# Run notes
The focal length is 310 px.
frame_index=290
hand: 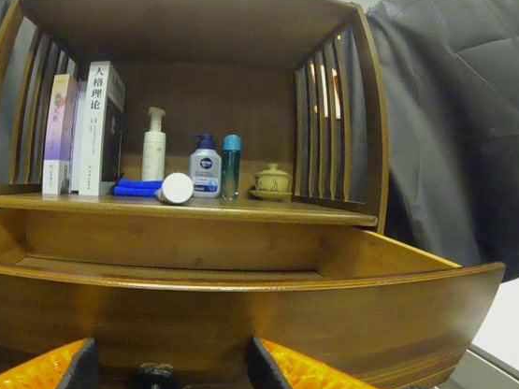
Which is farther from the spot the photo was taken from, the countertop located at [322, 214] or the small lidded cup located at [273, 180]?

small lidded cup

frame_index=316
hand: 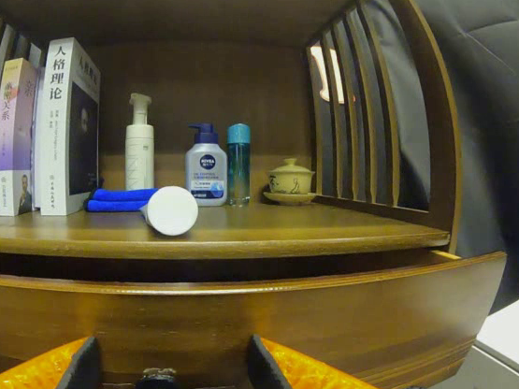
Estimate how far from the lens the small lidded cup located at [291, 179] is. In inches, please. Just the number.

19.0

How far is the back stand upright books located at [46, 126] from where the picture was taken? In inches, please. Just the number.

11.3

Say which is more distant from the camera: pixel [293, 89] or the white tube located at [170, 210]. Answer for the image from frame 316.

pixel [293, 89]

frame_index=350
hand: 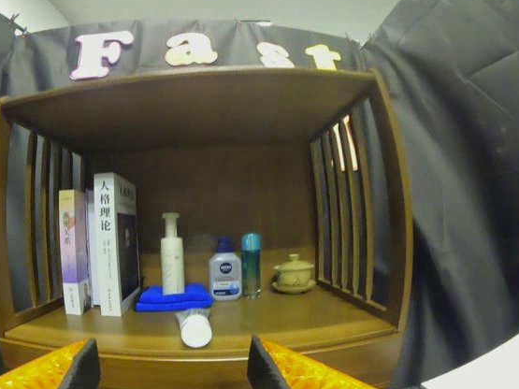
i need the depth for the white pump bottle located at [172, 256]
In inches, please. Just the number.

21.0

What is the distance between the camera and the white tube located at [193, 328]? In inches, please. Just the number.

12.3

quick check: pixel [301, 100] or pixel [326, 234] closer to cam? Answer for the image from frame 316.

pixel [326, 234]

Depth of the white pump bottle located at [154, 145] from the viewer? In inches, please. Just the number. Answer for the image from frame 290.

21.5

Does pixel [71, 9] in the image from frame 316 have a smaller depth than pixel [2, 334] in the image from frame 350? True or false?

false

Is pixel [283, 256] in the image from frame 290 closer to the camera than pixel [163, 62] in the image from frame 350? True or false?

true

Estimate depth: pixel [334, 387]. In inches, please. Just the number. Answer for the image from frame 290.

3.6

